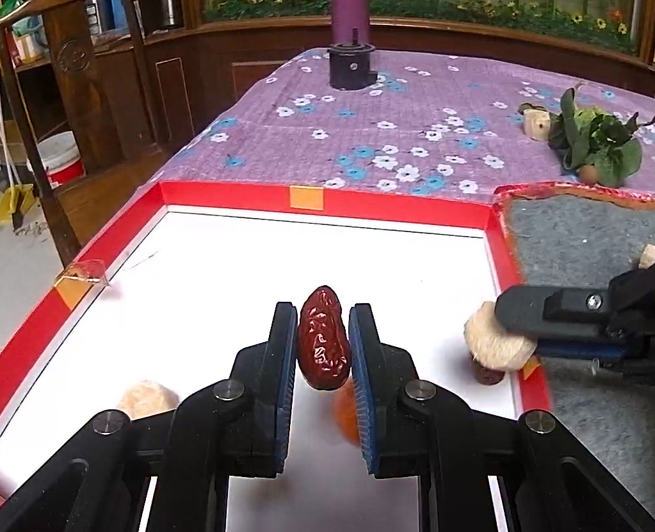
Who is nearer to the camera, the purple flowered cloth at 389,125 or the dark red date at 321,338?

The dark red date, I think.

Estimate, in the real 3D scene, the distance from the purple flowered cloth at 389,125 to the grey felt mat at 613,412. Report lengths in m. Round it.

About 0.38 m.

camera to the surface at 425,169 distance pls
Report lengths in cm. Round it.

Looks like 35 cm.

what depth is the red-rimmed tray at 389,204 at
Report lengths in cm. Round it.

I'd estimate 28 cm.

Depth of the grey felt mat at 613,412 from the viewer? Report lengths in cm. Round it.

Somewhere near 16 cm.

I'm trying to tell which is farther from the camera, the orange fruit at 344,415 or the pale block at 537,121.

The farther one is the pale block.

